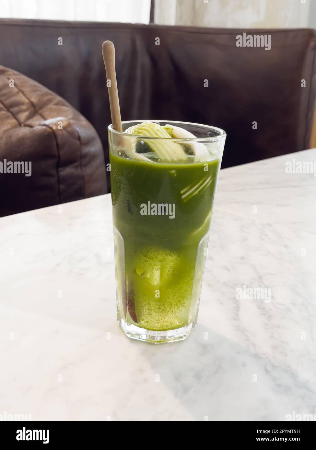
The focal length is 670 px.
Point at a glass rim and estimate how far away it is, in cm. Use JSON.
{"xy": [174, 139], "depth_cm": 46.5}
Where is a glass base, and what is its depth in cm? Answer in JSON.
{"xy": [155, 334], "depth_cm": 51.4}
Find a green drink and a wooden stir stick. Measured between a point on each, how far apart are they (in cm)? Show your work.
Green drink: pixel (161, 226), depth ≈ 49.5 cm
Wooden stir stick: pixel (113, 84), depth ≈ 48.7 cm
Gap across the image ≈ 10.9 cm
Depth gap = 49.5 - 48.7 = 0.8 cm
Straight-line distance = √(gap across the image² + depth gap²) = √(10.9² + 0.8²) = 10.9 cm
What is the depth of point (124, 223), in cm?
51.1
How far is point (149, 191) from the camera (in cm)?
48.5
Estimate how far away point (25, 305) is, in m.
0.55
